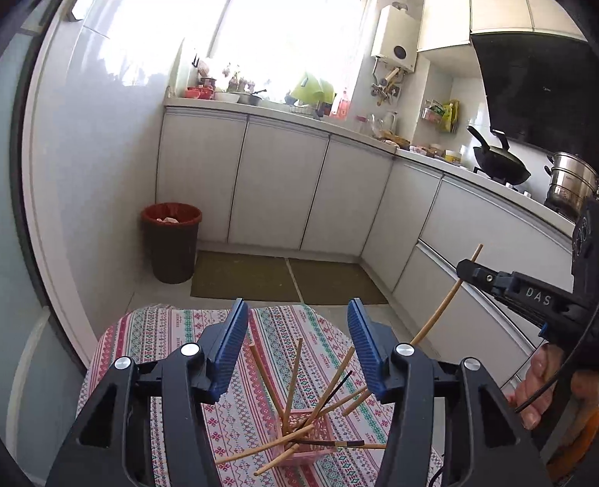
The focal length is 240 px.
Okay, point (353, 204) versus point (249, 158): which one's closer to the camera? point (249, 158)
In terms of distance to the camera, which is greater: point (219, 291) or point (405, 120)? point (405, 120)
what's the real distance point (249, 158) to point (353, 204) 61.6 centimeters
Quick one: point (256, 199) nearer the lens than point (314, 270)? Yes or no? yes
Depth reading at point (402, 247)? 111.2 centimeters
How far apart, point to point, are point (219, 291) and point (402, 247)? 89.9 centimeters
